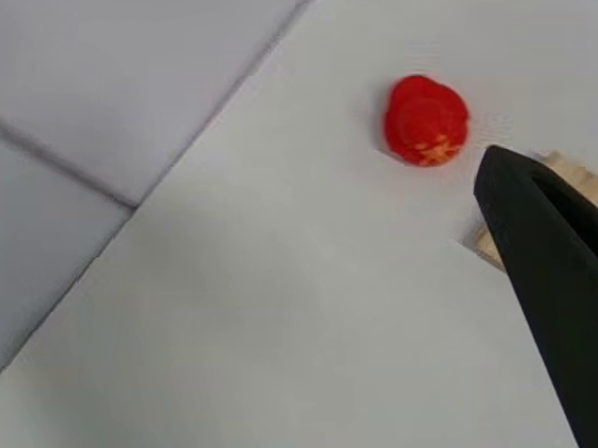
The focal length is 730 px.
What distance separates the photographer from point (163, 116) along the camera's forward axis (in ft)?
1.461

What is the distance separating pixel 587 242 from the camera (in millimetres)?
107

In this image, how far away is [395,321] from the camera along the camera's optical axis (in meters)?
0.407

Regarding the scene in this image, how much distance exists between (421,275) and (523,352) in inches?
2.44

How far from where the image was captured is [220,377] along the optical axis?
1.410 ft

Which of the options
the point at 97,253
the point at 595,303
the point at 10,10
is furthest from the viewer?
the point at 97,253

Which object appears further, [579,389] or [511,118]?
[511,118]

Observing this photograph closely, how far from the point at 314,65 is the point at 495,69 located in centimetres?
10.7

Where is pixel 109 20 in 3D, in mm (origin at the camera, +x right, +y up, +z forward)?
(-97, 104, 362)

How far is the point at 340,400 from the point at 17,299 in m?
0.210

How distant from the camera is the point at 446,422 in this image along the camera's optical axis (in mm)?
383

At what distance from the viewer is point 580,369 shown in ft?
0.336

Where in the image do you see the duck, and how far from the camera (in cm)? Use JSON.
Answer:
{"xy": [427, 119], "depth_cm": 41.0}

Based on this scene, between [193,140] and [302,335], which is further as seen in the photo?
[193,140]

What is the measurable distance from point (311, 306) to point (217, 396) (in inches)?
2.98

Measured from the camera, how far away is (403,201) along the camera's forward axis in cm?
42.6

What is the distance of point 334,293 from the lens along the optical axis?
1.386 ft

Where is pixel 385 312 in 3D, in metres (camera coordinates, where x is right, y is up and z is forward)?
(0.044, -0.047, 0.410)

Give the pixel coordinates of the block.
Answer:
[586,179]
